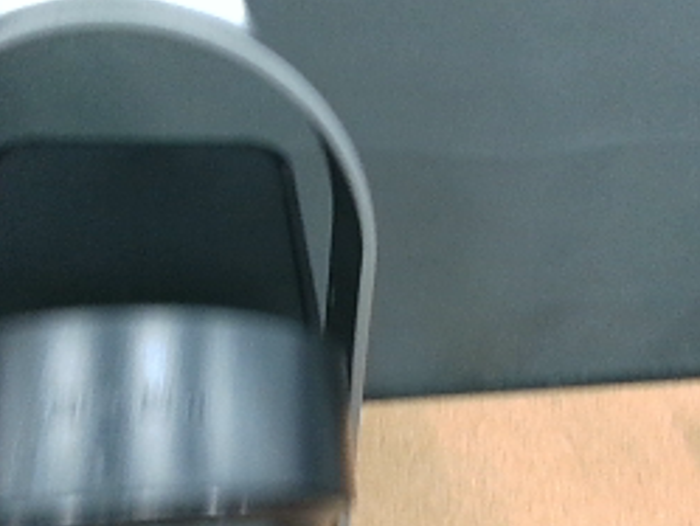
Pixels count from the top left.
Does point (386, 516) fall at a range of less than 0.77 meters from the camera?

Yep

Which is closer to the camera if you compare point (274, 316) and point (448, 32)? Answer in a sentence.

Point (274, 316) is closer to the camera.

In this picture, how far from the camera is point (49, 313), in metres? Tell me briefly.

Depth: 0.272 meters.

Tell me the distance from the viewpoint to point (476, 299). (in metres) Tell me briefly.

Roughly 0.638 meters from the viewpoint.

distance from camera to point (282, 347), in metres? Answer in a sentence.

I'd say 0.176 meters.

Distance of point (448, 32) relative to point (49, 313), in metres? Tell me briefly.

Somewhere around 0.328 meters.

